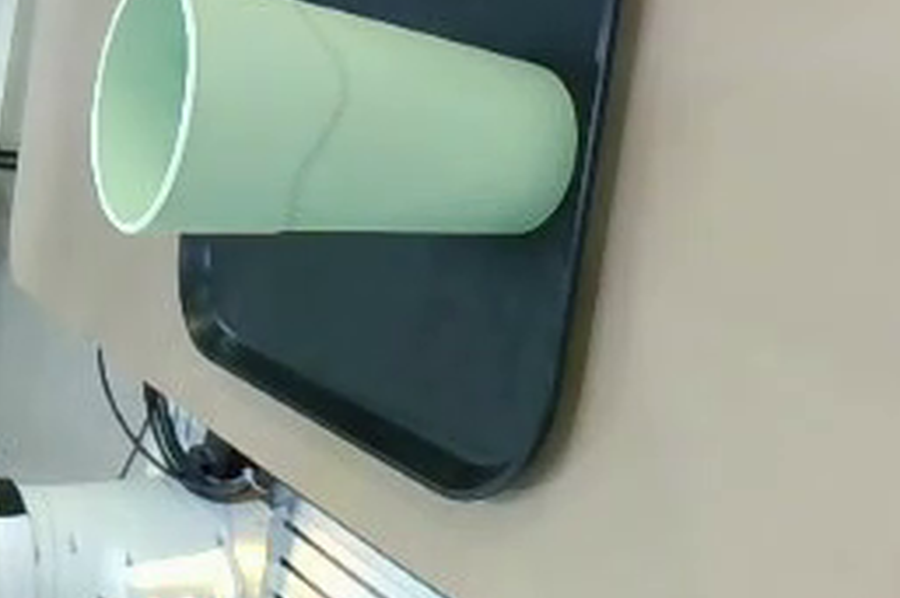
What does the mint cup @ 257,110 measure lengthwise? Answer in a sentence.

It's about 17.0 cm long.

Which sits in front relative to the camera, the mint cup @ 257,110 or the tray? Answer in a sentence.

The mint cup is the nearer one.

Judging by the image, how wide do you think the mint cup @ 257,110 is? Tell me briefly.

7.2 cm

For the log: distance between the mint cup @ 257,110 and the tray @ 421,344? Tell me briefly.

Around 19.0 cm, point to point.

